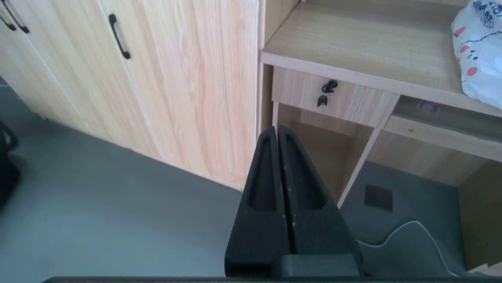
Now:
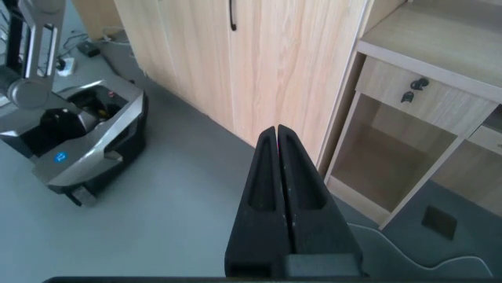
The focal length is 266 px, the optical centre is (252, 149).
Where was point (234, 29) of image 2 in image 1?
[127, 57]
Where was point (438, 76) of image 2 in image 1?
[344, 77]
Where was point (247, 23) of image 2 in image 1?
[140, 49]
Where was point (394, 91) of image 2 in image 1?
[309, 97]
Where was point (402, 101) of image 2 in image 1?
[318, 104]
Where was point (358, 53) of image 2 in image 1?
[265, 65]
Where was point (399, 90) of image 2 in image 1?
[313, 94]
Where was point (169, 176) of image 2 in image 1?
[98, 232]
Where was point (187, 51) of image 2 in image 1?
[82, 86]
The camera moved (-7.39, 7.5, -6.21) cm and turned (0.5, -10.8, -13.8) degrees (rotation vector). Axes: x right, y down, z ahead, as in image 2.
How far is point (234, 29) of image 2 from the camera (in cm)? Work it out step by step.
Same point in image 1: (127, 57)
Lens distortion: small
Without the rotation = (127, 57) rotated by (-0.5, 10.8, 13.8) degrees = (207, 45)
Parallax in x = 207 - 234 = -27 px
Pixels from centre = 207 - 252 = -45 px
Depth = (focal length × move right - pixels from centre × move ahead) / parallax = (266 × (-7.39) - (-45) × (-6.21)) / (-27) = (-1965.74 - 279.45) / (-27) = -2245.19 / (-27) = 83.2 cm
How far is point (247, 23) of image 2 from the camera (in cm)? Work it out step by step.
Same point in image 1: (140, 49)
Lens distortion: small
Without the rotation = (140, 49) rotated by (-0.5, 10.8, 13.8) degrees = (220, 40)
Parallax in x = 220 - 247 = -27 px
Pixels from centre = 220 - 252 = -32 px
Depth = (focal length × move right - pixels from centre × move ahead) / parallax = (266 × (-7.39) - (-32) × (-6.21)) / (-27) = (-1965.74 - 198.72) / (-27) = -2164.46 / (-27) = 80.2 cm
